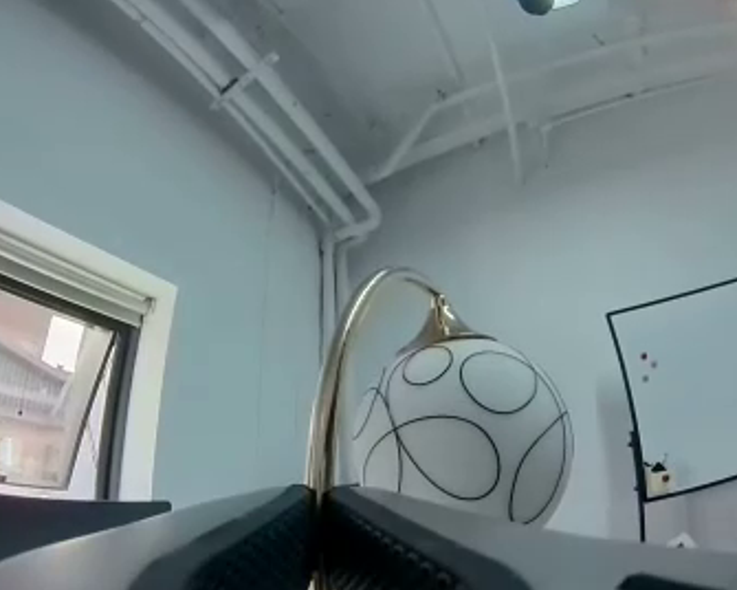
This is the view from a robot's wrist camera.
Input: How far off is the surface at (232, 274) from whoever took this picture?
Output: 1419 mm
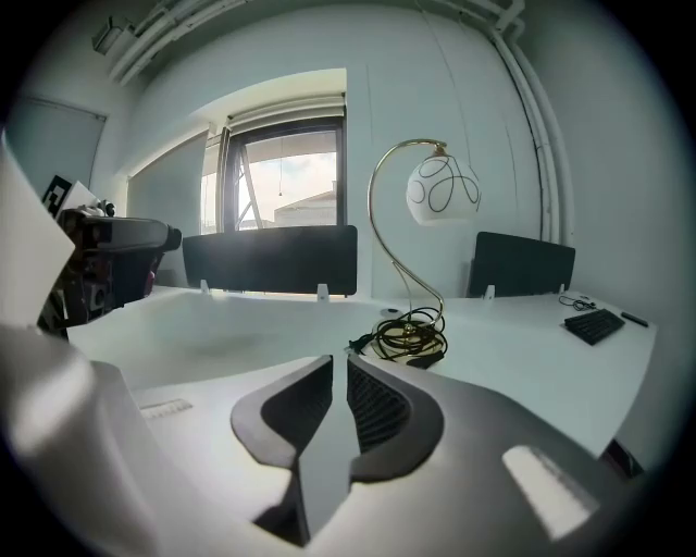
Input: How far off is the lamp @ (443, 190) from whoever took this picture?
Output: 204 mm
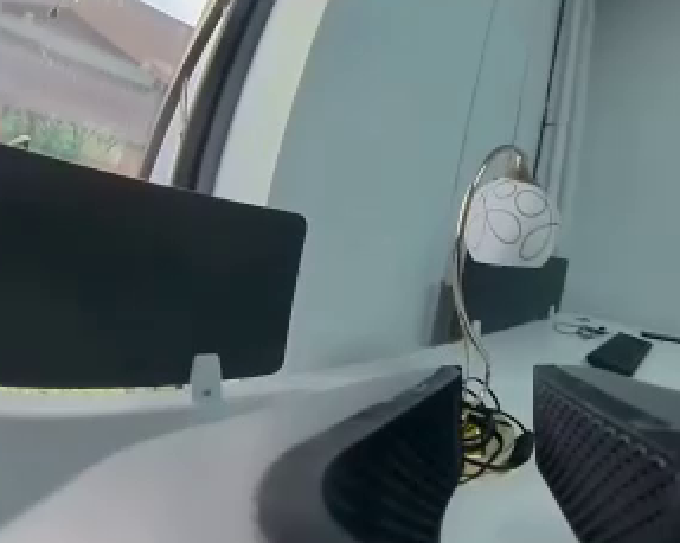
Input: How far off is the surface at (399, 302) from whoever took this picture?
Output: 819 mm
